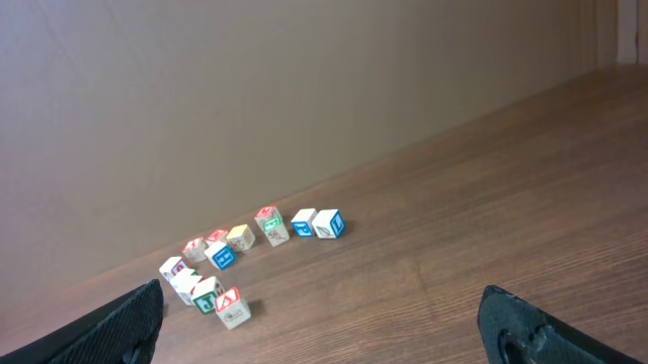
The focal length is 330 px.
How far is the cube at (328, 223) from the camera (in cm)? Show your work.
True span ≈ 4.3 cm
Endpoints: (313, 223), (344, 223)
Span in pixels = 344 - 313 = 31 px
Depth = focal length × true span / span in pixels = 330 × 4.3 / 31 = 45.8 cm
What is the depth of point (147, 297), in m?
0.087
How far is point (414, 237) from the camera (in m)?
0.390
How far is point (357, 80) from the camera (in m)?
0.565
